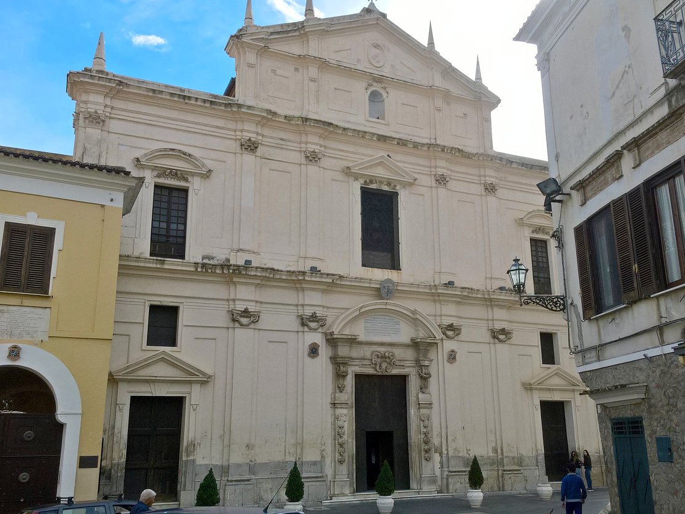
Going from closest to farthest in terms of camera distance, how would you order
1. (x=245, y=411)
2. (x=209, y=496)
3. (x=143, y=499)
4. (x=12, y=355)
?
(x=143, y=499) → (x=12, y=355) → (x=209, y=496) → (x=245, y=411)

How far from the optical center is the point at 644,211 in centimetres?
1023

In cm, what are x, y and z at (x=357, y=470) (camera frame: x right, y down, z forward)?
(50, 704, 2125)

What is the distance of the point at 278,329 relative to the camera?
837 inches

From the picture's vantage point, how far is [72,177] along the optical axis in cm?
1568

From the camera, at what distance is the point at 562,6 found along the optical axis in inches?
535

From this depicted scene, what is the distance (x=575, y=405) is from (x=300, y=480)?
12.1 meters

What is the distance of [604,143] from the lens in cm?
1172

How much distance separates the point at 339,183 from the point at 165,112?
6488 millimetres

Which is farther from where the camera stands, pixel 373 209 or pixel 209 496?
pixel 373 209

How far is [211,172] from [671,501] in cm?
1672

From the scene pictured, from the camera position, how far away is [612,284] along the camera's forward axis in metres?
11.4

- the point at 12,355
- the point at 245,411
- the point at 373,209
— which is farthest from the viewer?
the point at 373,209

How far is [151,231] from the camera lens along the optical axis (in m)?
20.5

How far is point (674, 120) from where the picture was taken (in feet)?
31.9

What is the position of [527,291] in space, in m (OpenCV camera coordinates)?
(7.24, 1.33, 25.14)

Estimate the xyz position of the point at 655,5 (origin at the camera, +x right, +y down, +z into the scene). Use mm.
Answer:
(5119, -4104, 10464)

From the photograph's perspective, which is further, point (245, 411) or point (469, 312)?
point (469, 312)

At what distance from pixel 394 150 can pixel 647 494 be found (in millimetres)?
17072

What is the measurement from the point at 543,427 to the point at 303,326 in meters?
10.3

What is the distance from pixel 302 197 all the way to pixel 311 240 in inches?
64.7

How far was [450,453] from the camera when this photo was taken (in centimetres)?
2238

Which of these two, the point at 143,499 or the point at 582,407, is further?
the point at 582,407
